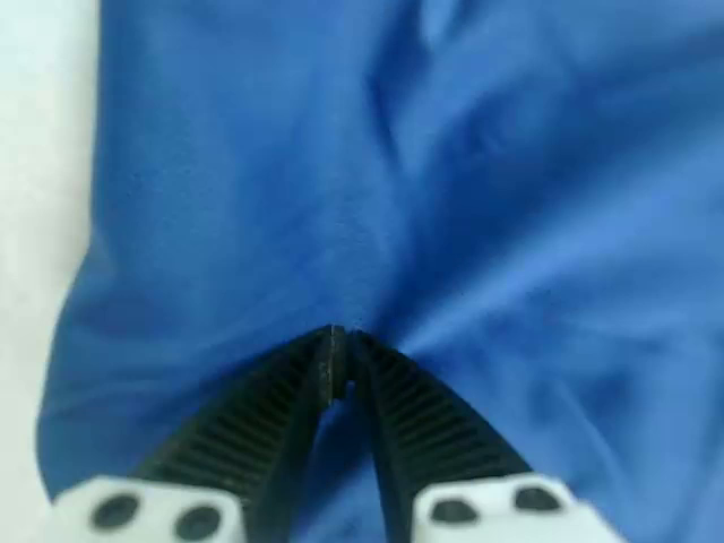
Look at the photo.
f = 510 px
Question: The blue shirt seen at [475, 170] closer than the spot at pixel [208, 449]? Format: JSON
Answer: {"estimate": false}

